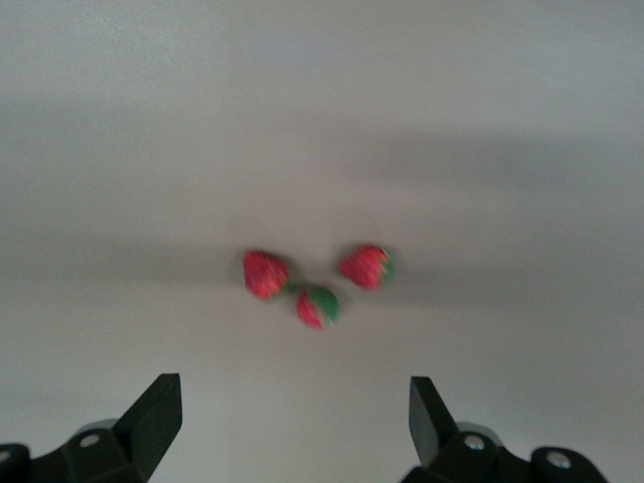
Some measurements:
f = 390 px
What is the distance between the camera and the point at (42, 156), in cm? roughly 26.7 cm
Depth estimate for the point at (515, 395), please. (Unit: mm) roughly 341 mm
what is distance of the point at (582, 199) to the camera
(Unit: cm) roughly 27.7 cm
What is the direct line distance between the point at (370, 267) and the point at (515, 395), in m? roughly 0.194 m
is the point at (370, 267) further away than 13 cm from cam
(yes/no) yes
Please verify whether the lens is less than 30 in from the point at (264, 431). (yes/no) yes
